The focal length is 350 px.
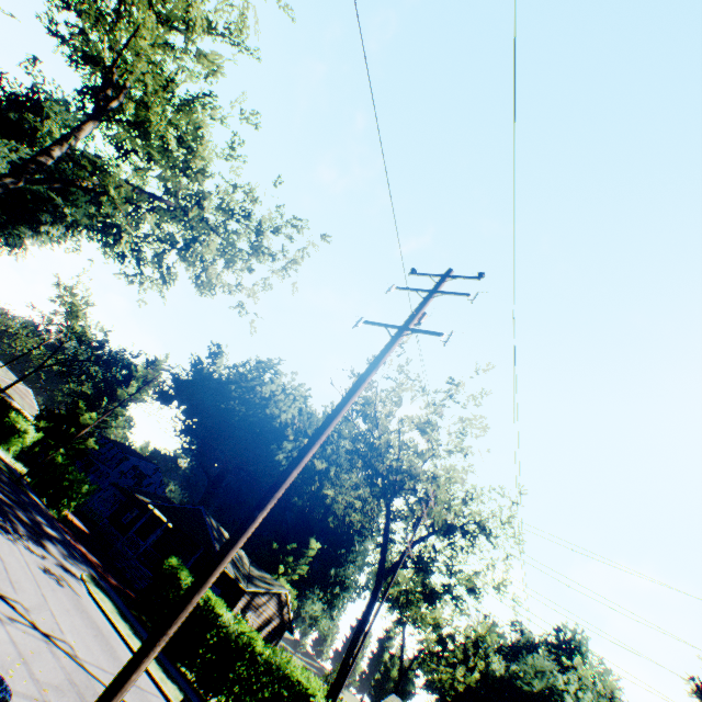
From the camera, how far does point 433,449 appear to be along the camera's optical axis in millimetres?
30297

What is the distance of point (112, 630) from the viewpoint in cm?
1420

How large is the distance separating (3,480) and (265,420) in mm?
39873

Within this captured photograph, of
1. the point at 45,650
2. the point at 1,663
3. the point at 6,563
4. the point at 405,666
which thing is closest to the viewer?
the point at 1,663

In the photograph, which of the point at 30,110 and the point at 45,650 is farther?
the point at 30,110

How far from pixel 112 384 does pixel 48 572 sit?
3433cm

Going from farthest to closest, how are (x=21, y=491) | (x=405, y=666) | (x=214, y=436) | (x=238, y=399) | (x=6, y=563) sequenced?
(x=405, y=666) > (x=238, y=399) > (x=214, y=436) > (x=21, y=491) > (x=6, y=563)

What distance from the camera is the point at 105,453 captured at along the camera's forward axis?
58969mm

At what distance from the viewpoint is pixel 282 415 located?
59.7 m

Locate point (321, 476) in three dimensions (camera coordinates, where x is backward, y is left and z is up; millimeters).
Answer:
(-55969, 4635, -20026)

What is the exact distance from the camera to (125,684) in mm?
3877

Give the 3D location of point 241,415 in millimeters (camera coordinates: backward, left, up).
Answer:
(-58844, 18297, -10757)

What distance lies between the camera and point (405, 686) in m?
74.3

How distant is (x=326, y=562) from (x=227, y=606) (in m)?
33.8

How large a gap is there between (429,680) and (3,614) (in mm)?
46903

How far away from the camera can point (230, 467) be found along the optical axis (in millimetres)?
58781

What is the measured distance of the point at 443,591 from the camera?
29.1 metres

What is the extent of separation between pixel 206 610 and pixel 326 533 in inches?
1729

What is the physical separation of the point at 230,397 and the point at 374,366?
5422cm

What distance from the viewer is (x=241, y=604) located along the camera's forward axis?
29.3 metres

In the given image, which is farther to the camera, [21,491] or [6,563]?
[21,491]

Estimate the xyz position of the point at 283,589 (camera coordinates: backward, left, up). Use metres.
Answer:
(-32.75, 6.29, -22.26)

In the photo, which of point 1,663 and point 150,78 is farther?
point 150,78
